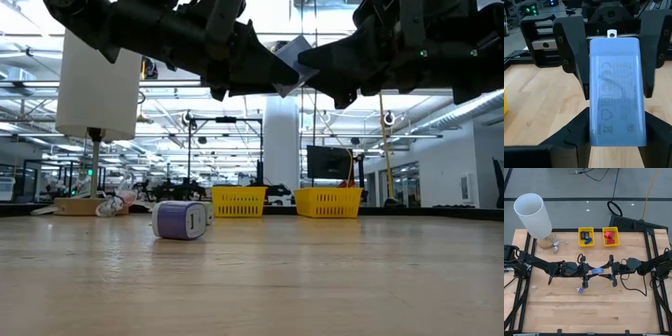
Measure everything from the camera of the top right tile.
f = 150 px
[request] What is the depth value of the block seen at (616, 91)?
[A] 7.1 cm
[B] 15.1 cm
[reply] [A] 7.1 cm
[request] How wide should I open the fingers to get around the block seen at (616, 91)?
[A] 1.2 cm
[B] 2.6 cm
[reply] [B] 2.6 cm
[request] The block seen at (616, 91) length?
[A] 23.4 cm
[B] 11.2 cm
[C] 5.3 cm
[reply] [C] 5.3 cm
